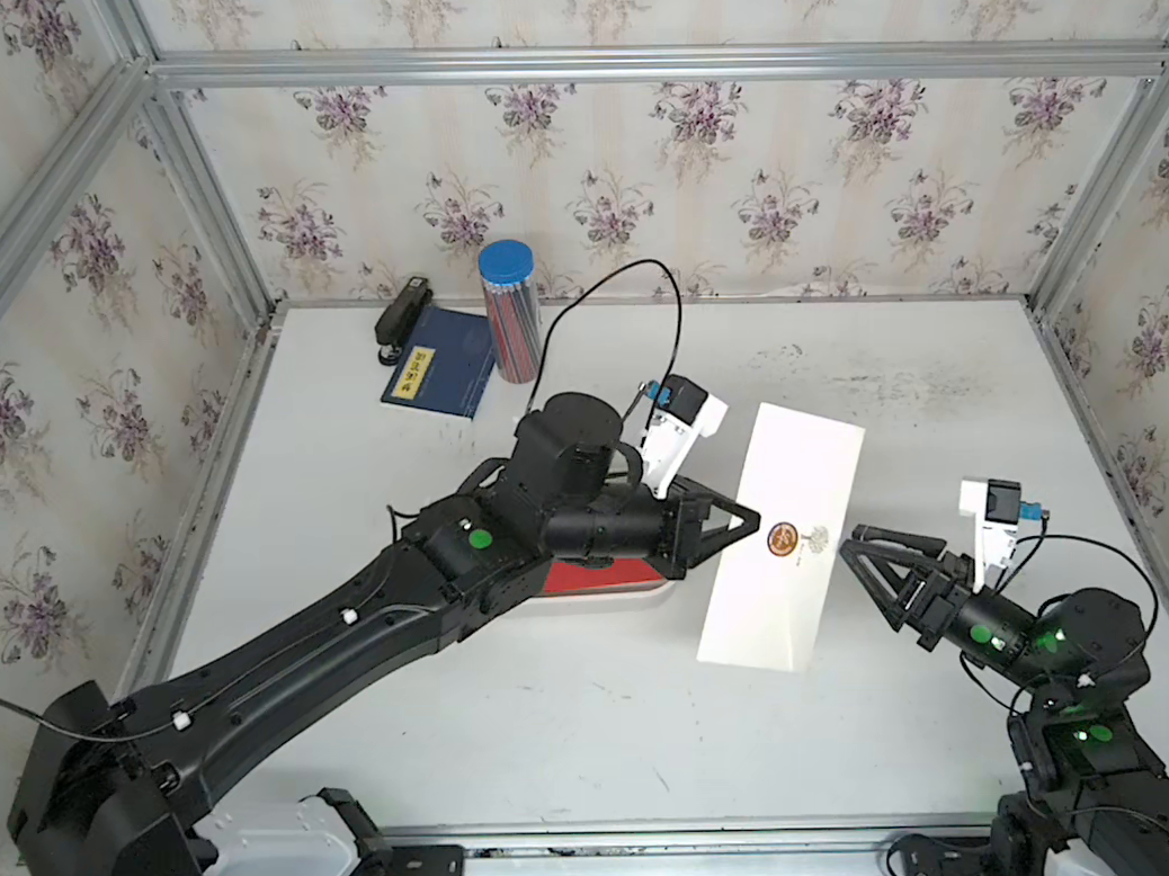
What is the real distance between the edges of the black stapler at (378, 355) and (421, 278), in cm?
14.3
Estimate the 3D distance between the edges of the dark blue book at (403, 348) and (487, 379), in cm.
13.0
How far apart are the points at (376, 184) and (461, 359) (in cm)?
26.2
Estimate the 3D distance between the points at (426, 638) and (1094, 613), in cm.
47.3
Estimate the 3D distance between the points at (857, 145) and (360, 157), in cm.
65.8
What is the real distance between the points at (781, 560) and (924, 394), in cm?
53.4
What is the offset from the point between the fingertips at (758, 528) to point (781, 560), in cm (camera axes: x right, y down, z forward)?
2.2, 3.0, 1.7
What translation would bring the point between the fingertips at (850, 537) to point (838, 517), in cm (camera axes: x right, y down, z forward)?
-1.8, -2.3, -2.9
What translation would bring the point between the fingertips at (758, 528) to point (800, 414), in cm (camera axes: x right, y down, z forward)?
3.7, -9.3, 1.4
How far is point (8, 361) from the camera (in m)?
0.772
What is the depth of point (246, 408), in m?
1.130
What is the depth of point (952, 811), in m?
0.799
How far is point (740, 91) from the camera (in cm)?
103.3
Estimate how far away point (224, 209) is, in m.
1.114
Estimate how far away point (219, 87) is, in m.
1.003
